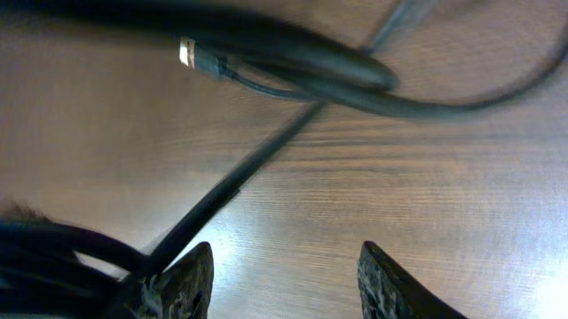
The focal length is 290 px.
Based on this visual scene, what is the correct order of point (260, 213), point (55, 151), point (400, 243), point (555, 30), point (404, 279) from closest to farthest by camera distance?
1. point (404, 279)
2. point (555, 30)
3. point (400, 243)
4. point (260, 213)
5. point (55, 151)

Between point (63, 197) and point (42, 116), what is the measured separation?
0.109 meters

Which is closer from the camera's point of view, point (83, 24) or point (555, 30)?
point (555, 30)

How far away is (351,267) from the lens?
0.733 ft

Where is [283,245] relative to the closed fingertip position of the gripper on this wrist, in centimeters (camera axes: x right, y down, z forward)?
(0.2, 4.0, 15.2)

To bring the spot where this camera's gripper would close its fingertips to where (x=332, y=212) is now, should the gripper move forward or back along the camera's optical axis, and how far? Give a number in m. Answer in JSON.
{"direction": "forward", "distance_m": 0.126}

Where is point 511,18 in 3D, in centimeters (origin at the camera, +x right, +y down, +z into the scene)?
(12.4, -7.5, 15.3)

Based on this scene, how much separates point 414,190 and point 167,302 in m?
0.170

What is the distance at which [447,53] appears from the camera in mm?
169

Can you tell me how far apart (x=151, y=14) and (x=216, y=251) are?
0.229 meters

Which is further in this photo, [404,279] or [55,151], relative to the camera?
[55,151]

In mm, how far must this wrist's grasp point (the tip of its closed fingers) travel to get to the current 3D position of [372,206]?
130

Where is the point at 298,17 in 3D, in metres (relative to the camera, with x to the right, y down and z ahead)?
(0.012, -0.100, 0.202)

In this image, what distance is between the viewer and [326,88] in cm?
20.4

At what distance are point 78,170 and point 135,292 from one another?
0.369 metres

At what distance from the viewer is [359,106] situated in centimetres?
19.6

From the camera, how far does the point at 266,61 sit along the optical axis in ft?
0.718

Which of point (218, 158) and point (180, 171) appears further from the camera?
point (180, 171)

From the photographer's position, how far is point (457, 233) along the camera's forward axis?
18.6 cm

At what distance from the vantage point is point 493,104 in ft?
0.537

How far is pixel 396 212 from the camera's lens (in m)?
0.200

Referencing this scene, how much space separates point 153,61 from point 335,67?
0.175m

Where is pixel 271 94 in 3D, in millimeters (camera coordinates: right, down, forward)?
(-8, -50, 223)

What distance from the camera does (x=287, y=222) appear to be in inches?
9.46

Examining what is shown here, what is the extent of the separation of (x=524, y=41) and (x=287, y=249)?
209 mm

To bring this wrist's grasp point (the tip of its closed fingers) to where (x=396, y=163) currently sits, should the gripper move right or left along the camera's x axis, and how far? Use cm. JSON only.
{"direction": "right", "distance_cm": 7.7}

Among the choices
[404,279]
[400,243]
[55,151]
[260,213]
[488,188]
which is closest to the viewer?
[404,279]
